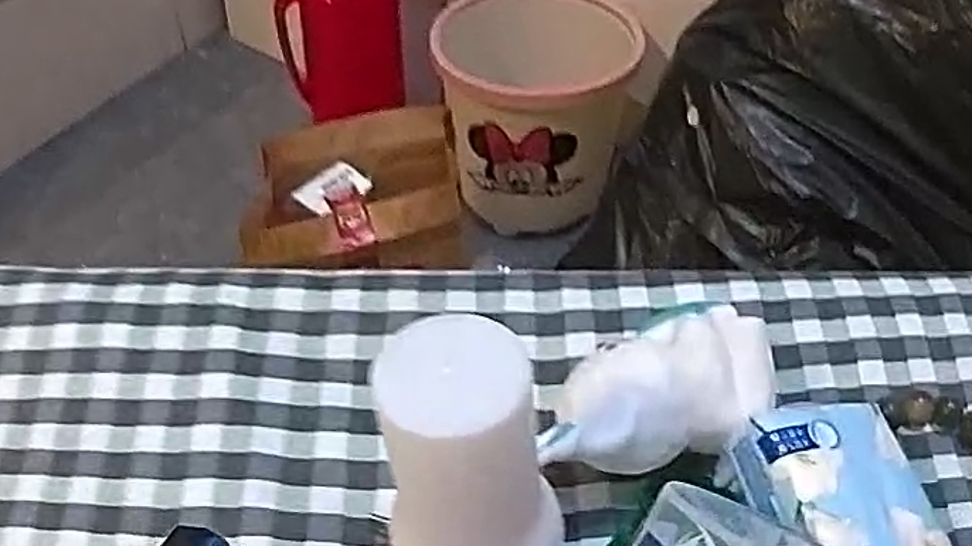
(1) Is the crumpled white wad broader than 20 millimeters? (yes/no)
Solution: yes
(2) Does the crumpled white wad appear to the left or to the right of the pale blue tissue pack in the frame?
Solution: left
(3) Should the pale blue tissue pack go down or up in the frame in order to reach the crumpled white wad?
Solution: up
